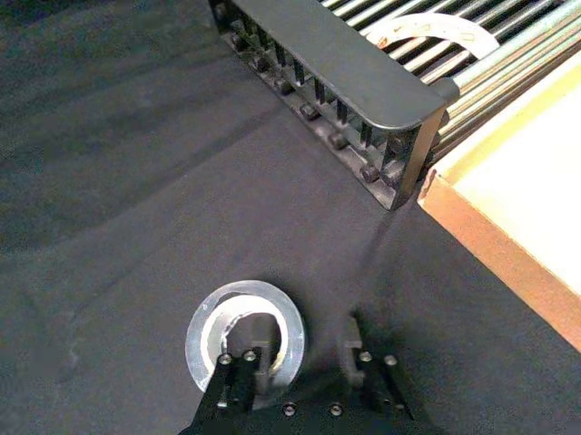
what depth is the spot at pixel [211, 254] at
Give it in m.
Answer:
0.220 metres
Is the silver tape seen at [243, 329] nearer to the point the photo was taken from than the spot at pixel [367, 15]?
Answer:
yes
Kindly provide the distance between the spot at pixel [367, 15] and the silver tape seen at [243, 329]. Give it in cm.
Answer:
25.1 centimetres
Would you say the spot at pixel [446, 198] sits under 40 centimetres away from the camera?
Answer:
yes
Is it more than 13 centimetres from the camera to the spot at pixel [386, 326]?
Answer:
yes
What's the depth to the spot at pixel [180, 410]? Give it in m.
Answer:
0.185 metres
